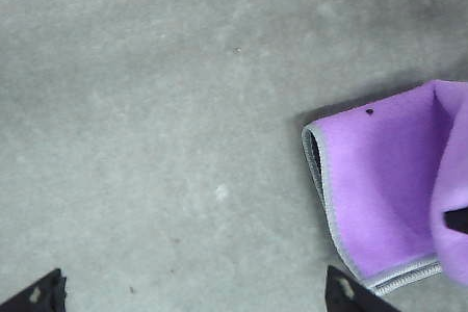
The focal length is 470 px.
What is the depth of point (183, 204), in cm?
31.5
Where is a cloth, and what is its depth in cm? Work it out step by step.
Position in the image: (424, 152)
Endpoints: (407, 92), (417, 279)
Size in pixels = √((417 − 407)² + (279 − 92)²) = 187 px
True size ≈ 13.0 cm
Depth = focal length × true size / size in pixels = 470 × 13.0 / 187 = 32.7 cm
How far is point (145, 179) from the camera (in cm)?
31.1
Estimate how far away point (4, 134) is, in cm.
29.7
